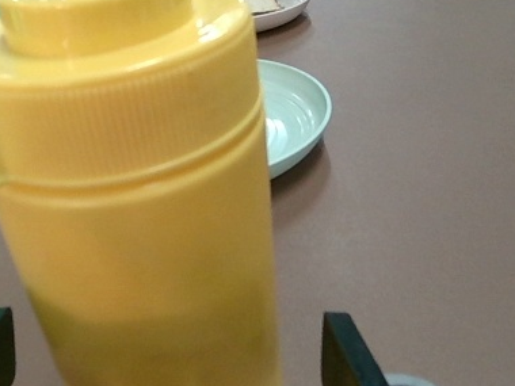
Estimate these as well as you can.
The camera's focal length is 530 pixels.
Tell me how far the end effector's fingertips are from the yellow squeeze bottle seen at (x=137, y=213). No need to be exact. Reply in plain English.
86 mm.

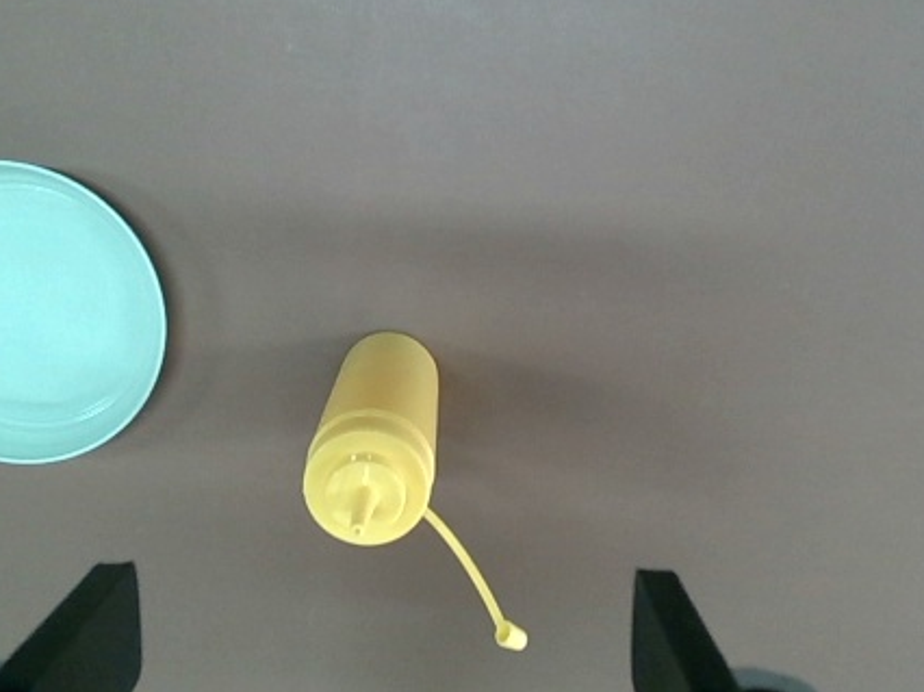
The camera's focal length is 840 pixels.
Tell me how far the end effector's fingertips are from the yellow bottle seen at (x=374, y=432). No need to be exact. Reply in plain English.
237 mm.

